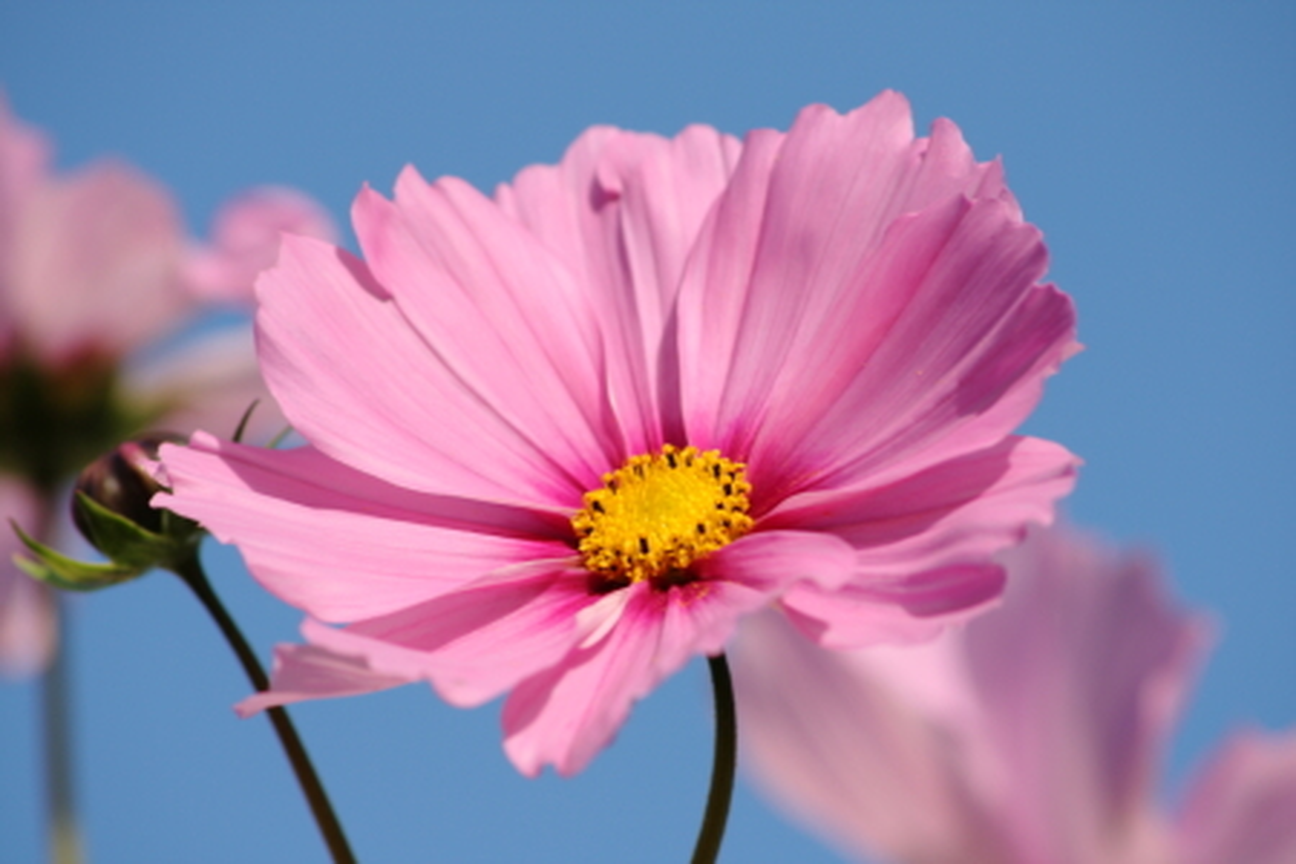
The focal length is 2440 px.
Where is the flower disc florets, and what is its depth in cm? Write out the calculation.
Position in the image: (660, 516)
Endpoints: (583, 551), (741, 479)
Span in pixels = √((741 - 583)² + (551 - 479)²) = 174 px
Real span ≈ 1.5 cm
Distance from the camera = focal length · real span / span in pixels = 2440 · 1.5 / 174 = 21.0 cm
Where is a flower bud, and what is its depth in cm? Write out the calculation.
Position in the image: (125, 482)
Endpoints: (82, 531), (168, 433)
Span in pixels = √((168 - 82)² + (531 - 433)²) = 130 px
Real span ≈ 1.1 cm
Distance from the camera = focal length · real span / span in pixels = 2440 · 1.1 / 130 = 20.6 cm
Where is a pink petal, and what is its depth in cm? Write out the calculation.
Position in the image: (347, 528)
Endpoints: (159, 496), (565, 557)
Span in pixels = √((565 - 159)² + (557 - 496)²) = 411 px
Real span ≈ 3.3 cm
Distance from the camera = focal length · real span / span in pixels = 2440 · 3.3 / 411 = 19.6 cm
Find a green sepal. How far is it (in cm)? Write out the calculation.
Position in the image: (70, 568)
Endpoints: (15, 557), (142, 574)
Span in pixels = √((142 - 15)² + (574 - 557)²) = 128 px
Real span ≈ 1.0 cm
Distance from the camera = focal length · real span / span in pixels = 2440 · 1.0 / 128 = 19.1 cm
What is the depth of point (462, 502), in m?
0.21
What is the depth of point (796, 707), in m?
0.19
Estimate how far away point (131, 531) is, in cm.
20.0
